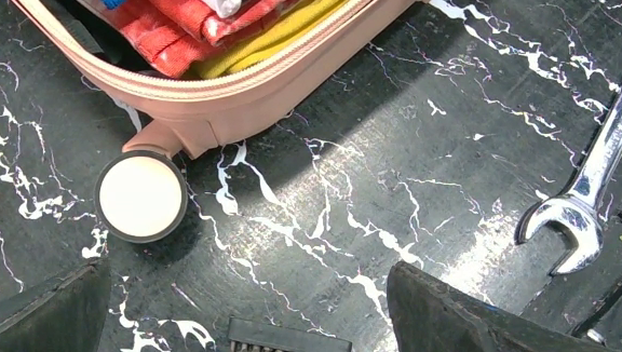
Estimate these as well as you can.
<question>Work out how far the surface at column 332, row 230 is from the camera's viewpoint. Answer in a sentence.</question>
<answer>The image puts the surface at column 332, row 230 at a depth of 12.4 inches.</answer>
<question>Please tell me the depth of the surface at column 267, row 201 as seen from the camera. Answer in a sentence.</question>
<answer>Seen from the camera, the surface at column 267, row 201 lies at a depth of 12.5 inches.</answer>
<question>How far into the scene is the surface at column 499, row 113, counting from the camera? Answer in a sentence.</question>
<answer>Measured from the camera, the surface at column 499, row 113 is 13.7 inches away.</answer>
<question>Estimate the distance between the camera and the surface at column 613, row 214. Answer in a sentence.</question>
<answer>The range from the camera to the surface at column 613, row 214 is 13.1 inches.</answer>
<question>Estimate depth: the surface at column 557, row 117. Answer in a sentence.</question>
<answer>The distance from the camera to the surface at column 557, row 117 is 13.8 inches.</answer>
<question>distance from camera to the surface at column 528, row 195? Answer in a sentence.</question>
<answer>The range from the camera to the surface at column 528, row 195 is 13.0 inches.</answer>
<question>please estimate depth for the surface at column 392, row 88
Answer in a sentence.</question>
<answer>The range from the camera to the surface at column 392, row 88 is 13.7 inches.</answer>
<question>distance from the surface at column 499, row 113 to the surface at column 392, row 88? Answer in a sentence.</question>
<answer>Taking depth into account, the surface at column 499, row 113 and the surface at column 392, row 88 are 3.0 inches apart.</answer>
